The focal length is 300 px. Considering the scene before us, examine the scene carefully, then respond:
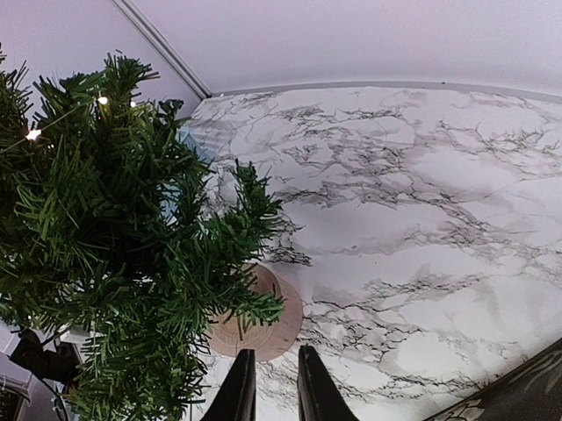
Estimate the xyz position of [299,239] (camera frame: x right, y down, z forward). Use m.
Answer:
(0.034, 0.040, 0.383)

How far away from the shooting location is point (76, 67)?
57.4 centimetres

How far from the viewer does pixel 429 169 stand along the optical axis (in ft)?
1.101

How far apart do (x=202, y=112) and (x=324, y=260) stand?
573 millimetres

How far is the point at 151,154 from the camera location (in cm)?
14.2

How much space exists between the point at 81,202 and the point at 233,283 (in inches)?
3.51

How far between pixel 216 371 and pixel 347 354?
0.167 m

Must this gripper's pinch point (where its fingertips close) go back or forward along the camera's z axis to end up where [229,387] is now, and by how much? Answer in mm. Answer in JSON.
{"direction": "back", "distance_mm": 23}

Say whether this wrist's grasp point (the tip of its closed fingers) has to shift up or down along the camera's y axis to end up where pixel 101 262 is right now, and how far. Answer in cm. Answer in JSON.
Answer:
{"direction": "up", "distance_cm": 2.3}

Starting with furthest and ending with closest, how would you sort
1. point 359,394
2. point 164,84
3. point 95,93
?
point 164,84 > point 359,394 > point 95,93

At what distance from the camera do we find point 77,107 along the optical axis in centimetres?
13.0

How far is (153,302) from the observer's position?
0.475 ft

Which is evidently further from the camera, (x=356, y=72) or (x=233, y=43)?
(x=233, y=43)

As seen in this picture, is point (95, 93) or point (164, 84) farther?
point (164, 84)

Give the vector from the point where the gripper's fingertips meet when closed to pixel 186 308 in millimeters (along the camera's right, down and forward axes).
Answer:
(-43, -3, 44)

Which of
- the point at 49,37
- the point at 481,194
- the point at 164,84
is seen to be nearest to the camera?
the point at 481,194

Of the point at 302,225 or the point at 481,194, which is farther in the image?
the point at 302,225

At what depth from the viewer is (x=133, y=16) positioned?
627 millimetres

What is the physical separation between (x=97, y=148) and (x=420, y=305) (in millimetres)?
296

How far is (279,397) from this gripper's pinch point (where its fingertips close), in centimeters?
24.0

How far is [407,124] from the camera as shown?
0.390 meters

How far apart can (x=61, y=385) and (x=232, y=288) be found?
0.638 metres

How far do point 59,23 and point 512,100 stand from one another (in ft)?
3.012

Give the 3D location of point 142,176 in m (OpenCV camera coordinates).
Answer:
(-0.068, -0.016, 0.148)

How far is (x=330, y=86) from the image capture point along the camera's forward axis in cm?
53.3

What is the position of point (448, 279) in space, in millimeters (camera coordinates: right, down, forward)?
(173, 70, 260)

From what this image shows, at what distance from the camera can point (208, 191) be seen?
544mm
